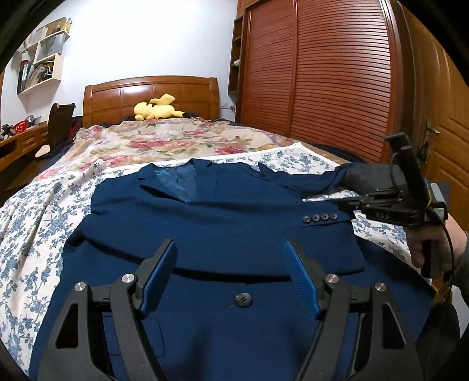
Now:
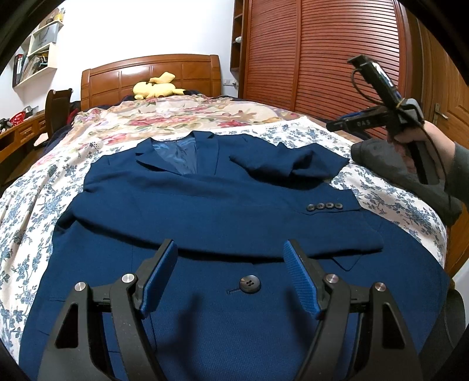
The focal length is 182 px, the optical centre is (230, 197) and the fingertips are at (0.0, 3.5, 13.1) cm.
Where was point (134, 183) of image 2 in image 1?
[140, 208]
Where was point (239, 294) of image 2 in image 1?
[234, 308]
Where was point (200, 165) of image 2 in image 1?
[199, 193]
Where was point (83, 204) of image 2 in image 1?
[92, 225]
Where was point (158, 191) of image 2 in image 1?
[162, 216]
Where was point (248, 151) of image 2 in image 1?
[245, 181]
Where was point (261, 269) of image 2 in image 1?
[253, 288]
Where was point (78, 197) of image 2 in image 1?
[87, 219]
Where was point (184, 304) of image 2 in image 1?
[188, 317]
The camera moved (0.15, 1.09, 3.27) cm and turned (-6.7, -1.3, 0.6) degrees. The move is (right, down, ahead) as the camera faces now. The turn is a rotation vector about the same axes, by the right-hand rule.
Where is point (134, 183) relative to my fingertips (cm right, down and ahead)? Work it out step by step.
In image 1: (140, 208)
Lens distortion: large, but it mostly cancels out here
With the camera's turn undone = (140, 208) rotated by (6.7, 1.3, -0.6) degrees = (145, 188)
Parallax in x = 145 - 134 = 11 px
Pixels from centre = 145 - 230 = -85 px
Depth = (focal length * move right - pixels from centre * move ahead) / parallax = (182 * 0.15 - (-85) * 3.27) / 11 = (27.3 - (-277.95)) / 11 = 305.25 / 11 = 27.8 cm
Right of the camera: about -16.3 cm
Down from the camera: about -2.4 cm
From the fingertips = (right, down, depth) - fingertips = (-16.3, -2.4, 27.8) - (0.0, 3.5, 13.1) = (-16.3, -5.9, 14.7) cm
Would the fingertips close on that exact spot? no
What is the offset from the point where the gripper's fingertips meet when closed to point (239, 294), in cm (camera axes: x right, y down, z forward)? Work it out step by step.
In image 1: (234, 308)
Lens distortion: too large to triangulate
Depth by eye: about 13.9 cm
Right of the camera: about 0.8 cm
Down from the camera: about 8.3 cm
From the fingertips = (right, down, depth) - fingertips = (0.8, 8.3, 13.9) - (0.0, 3.5, 13.1) = (0.8, 4.8, 0.8) cm
Would the fingertips close on that exact spot? no
